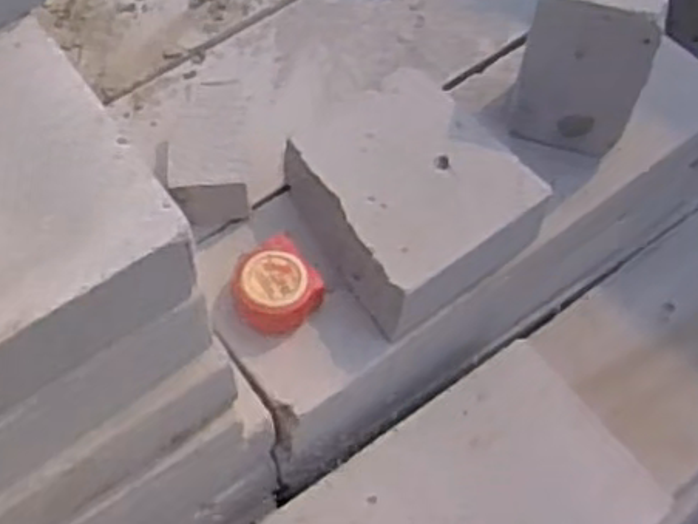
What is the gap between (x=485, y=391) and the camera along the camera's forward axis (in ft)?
3.11

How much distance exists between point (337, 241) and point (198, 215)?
13.4 cm

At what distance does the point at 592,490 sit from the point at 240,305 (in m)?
0.34

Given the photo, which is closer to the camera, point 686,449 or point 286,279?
point 286,279

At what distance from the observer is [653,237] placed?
1132mm

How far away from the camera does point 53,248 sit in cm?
58.2

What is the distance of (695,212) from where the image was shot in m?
1.14

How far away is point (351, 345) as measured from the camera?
34.60 inches

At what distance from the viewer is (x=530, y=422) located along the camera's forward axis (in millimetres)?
924

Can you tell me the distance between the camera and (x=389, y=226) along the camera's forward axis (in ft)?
2.85

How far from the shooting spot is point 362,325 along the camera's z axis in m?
0.88

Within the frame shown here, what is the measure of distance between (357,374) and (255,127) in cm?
29.4

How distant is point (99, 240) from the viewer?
0.58 metres

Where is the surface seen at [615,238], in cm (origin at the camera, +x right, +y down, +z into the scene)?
(29.0, -2.8, 109.6)

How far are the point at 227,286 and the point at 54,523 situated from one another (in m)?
0.27

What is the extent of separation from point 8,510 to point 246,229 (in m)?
0.36

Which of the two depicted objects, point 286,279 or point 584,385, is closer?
point 286,279

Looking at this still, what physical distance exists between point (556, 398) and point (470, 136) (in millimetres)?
254

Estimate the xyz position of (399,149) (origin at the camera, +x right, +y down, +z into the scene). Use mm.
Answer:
(46, -106, 910)

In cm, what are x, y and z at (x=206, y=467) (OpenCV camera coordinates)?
(-12.9, 18.1, 89.1)
